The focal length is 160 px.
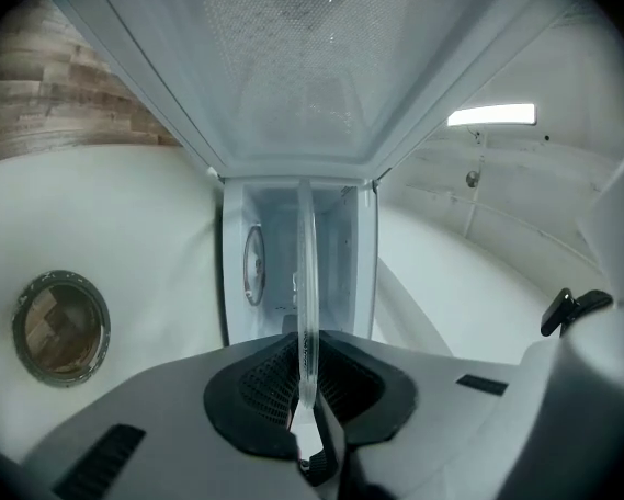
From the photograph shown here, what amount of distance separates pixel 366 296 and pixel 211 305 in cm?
25.6

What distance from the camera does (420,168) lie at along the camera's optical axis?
8.753ft

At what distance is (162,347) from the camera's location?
0.117m

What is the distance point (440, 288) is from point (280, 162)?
41.06 inches

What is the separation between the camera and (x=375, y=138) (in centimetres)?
15.6

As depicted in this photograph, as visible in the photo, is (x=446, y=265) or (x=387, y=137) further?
(x=446, y=265)

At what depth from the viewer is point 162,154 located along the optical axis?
115mm

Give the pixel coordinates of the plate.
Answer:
[306,280]

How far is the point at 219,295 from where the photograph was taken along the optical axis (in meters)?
0.264

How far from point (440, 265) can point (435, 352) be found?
731mm

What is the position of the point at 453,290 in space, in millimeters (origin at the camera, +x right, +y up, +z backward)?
(837, -234, -800)

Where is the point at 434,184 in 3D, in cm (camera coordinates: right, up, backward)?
(208.4, 110.3, -235.1)

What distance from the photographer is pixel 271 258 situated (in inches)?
16.84

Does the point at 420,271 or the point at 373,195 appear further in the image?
the point at 420,271

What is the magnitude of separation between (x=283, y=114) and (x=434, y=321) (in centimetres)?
86.0

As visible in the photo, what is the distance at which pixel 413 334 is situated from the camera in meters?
0.677

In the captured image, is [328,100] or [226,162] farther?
[226,162]

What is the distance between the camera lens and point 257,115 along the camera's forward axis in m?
0.121
